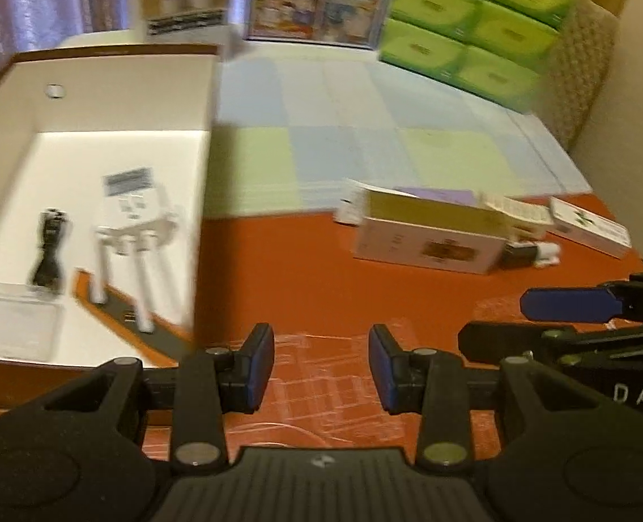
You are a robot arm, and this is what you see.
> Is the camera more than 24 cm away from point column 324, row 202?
Yes
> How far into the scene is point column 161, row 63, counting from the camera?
About 38.8 cm
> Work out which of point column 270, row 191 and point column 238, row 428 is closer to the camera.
Point column 238, row 428
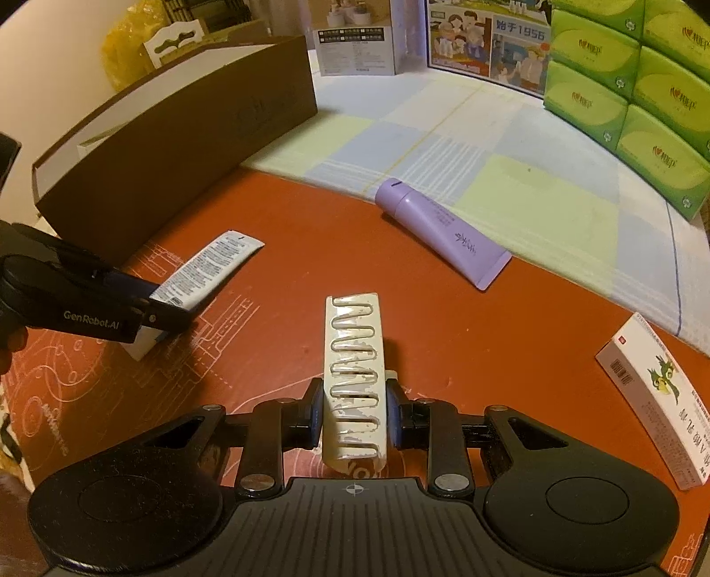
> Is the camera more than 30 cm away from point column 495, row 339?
No
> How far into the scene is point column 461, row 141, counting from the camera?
About 31.9 cm
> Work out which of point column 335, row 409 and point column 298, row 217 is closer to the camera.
Point column 335, row 409
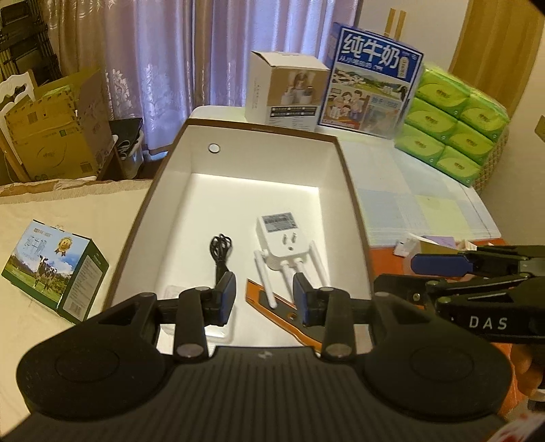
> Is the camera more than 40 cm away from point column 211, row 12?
Yes
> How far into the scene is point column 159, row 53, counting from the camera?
About 115.1 cm
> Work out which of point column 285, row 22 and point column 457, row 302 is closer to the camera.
Point column 457, row 302
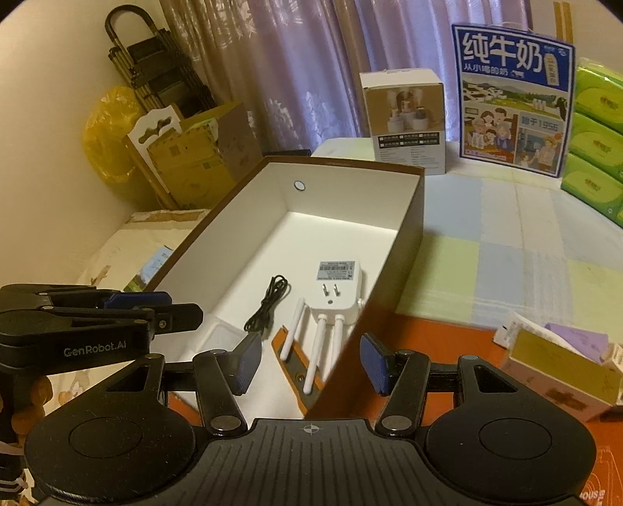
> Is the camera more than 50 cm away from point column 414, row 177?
No
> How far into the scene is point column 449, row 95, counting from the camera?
About 104.7 cm
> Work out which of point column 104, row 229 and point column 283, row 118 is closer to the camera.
Point column 104, row 229
